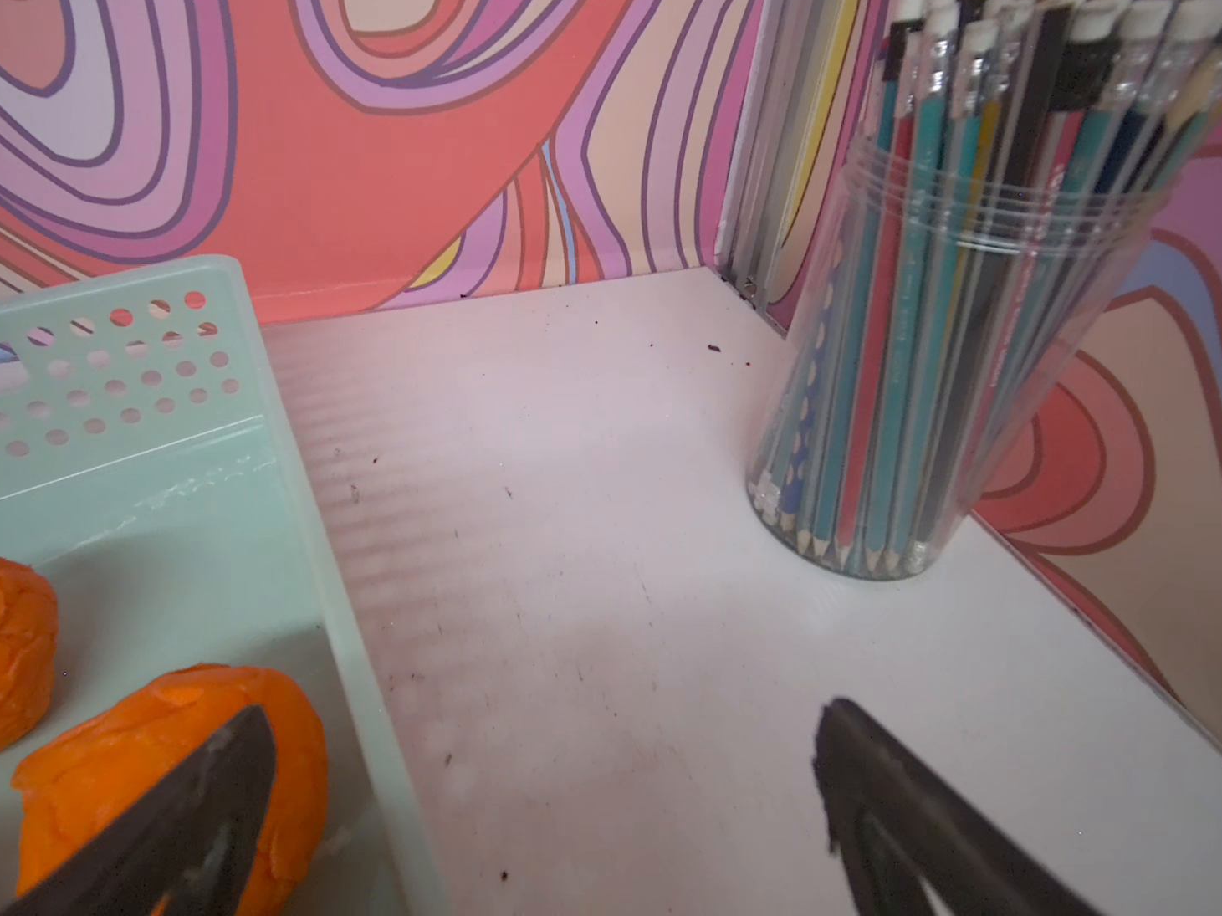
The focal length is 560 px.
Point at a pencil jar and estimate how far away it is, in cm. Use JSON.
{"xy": [966, 276], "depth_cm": 15.8}
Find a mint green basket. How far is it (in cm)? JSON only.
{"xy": [124, 474], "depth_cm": 27.0}
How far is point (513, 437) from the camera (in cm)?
29.2
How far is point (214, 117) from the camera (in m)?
0.34
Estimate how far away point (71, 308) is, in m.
0.24
